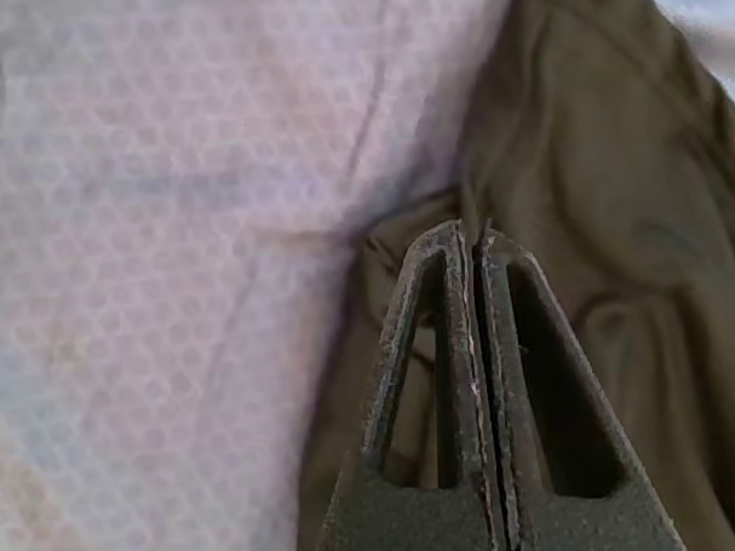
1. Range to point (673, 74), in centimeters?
About 26.5 cm.
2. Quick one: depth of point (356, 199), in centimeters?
Approximately 24.9 cm.
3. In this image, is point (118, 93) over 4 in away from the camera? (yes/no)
Yes
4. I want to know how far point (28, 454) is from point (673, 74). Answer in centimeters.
23.9 cm
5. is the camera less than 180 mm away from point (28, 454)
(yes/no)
No
